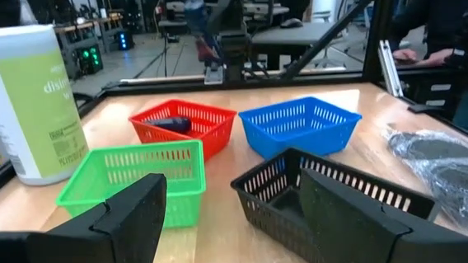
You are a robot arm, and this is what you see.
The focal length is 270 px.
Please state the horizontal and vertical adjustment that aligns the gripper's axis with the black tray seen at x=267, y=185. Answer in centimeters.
Right by 6.4 centimeters, then down by 12.0 centimeters.
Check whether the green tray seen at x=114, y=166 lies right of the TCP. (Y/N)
N.
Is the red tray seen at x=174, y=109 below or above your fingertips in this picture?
Above.
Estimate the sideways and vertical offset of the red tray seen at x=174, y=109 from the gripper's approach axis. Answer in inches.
Left by 3.0 inches, then down by 3.4 inches.
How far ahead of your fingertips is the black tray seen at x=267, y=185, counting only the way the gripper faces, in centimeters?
18.9 centimeters.
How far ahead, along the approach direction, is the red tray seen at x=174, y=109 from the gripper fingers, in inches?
16.8 inches.
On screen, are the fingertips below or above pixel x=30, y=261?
Above.
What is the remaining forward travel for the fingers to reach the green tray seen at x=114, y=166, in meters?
0.241 meters.
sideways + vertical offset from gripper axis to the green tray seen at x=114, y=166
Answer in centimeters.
Left by 14.2 centimeters, then down by 12.0 centimeters.
